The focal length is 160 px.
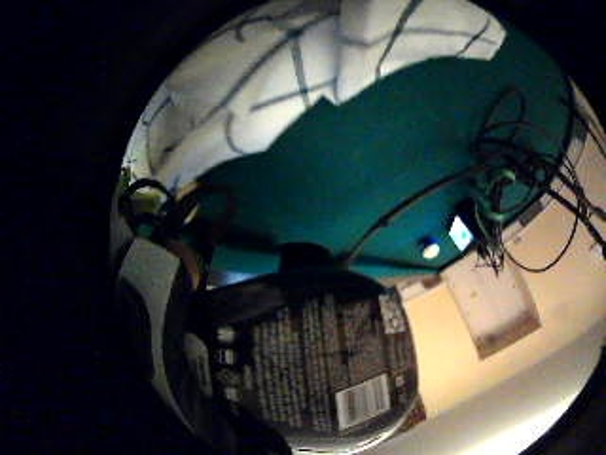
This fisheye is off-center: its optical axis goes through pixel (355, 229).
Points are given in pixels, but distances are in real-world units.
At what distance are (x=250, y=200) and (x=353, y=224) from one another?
0.148 metres

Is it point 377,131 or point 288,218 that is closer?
point 377,131

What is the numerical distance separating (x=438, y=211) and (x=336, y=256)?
22.5 centimetres

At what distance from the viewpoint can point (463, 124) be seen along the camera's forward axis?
5.53 inches

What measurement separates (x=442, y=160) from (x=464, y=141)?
51 mm

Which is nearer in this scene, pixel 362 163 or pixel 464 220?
pixel 362 163

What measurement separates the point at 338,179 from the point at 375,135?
63mm

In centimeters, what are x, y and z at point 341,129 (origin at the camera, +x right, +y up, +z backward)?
(-1.3, 9.2, -12.4)

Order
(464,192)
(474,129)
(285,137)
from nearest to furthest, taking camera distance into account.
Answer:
(285,137), (474,129), (464,192)

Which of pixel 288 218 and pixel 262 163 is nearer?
pixel 262 163

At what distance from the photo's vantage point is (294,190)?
6.28 inches

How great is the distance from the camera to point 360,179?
177mm

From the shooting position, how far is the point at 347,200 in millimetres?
196

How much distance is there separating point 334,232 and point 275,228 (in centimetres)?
8.8

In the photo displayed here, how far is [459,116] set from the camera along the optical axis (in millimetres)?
131

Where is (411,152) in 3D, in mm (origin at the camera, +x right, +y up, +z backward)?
(68, 93, -164)

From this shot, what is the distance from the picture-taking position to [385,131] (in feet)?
0.445

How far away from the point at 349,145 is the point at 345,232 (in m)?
0.139

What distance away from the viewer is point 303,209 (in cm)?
18.5

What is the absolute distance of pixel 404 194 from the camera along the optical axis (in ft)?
0.715

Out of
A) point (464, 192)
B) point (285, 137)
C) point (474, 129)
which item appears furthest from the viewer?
point (464, 192)

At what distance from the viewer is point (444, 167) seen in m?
0.196

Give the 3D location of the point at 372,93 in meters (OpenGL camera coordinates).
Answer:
(0.015, 0.119, -0.101)
